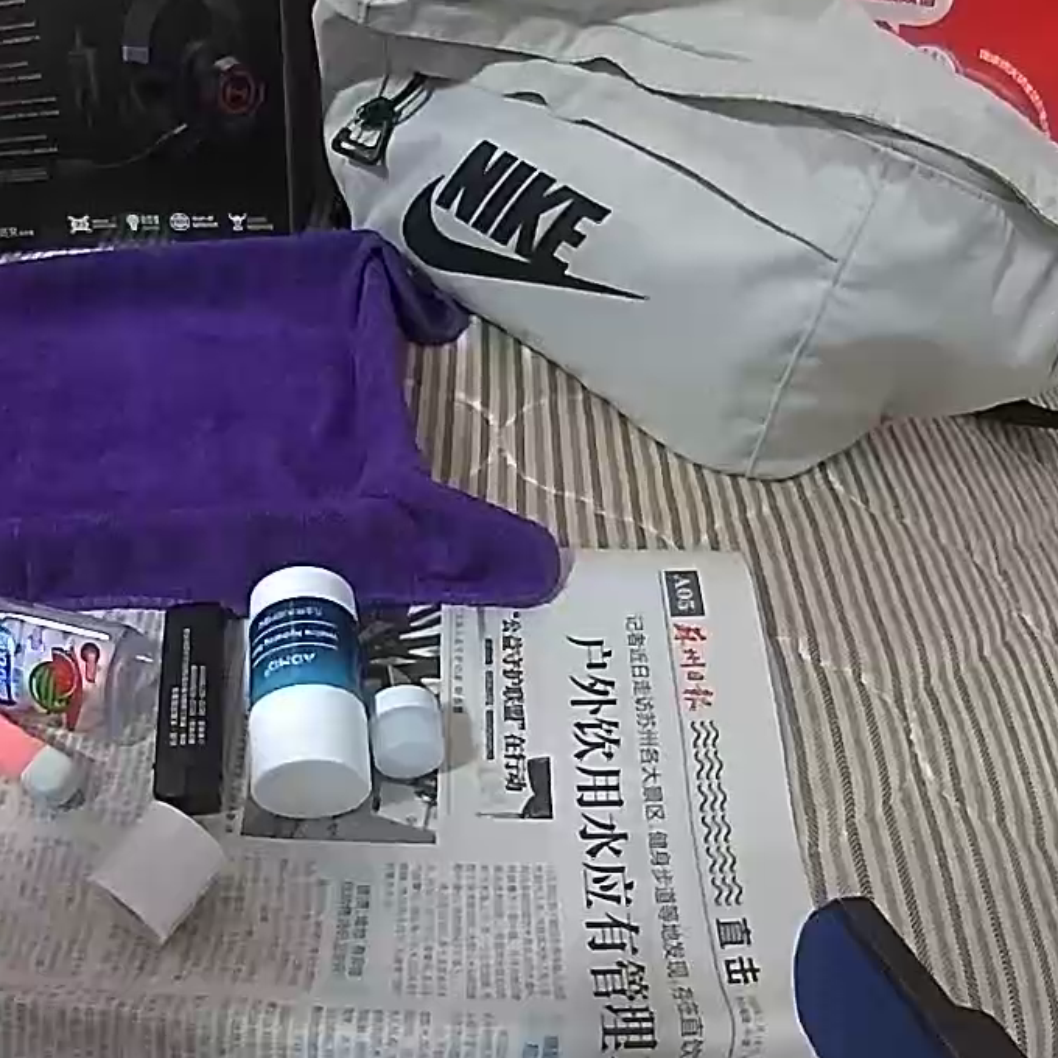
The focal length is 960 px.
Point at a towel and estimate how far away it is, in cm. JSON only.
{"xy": [123, 425], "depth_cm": 41.0}
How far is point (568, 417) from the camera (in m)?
0.42
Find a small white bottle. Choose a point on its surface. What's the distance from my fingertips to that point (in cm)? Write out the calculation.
Where the fingertips would meet: pixel (399, 889), depth ≈ 12.9 cm
Small white bottle: pixel (305, 623), depth ≈ 29.8 cm
Forward = object depth - fingertip depth = 29.8 - 12.9 = 16.9 cm
Right of the fingertips ≈ -2.8 cm
Down from the fingertips ≈ -3.7 cm
Distance = √(forward² + right² + down²) = √(16.9² + (-2.8)² + (-3.7)²) = 17.5 cm
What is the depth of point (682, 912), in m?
0.27
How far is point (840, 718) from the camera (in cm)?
31.6
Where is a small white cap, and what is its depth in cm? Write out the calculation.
Position in the image: (409, 735)
Edges: (407, 683), (407, 780)
Size in the image = 780 - 683 = 97 px
Real size ≈ 3.0 cm
Distance from the camera = focal length × real size / size in the image = 960 × 3.0 / 97 = 29.7 cm
